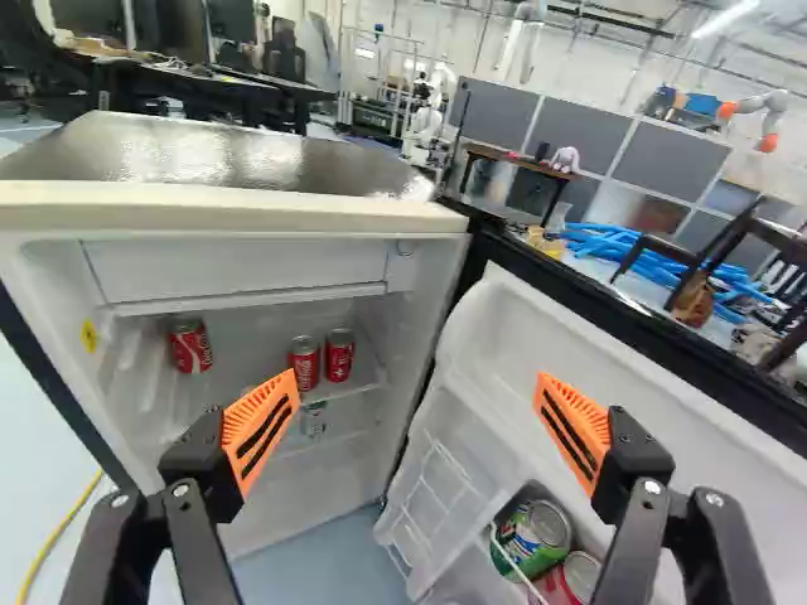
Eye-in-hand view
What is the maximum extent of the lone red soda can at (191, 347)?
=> 101 mm end to end.
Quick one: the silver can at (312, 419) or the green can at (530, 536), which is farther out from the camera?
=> It's the silver can.
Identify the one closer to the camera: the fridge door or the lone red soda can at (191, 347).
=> The nearer one is the fridge door.
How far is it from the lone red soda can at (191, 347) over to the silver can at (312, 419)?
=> Straight line: 273 mm.
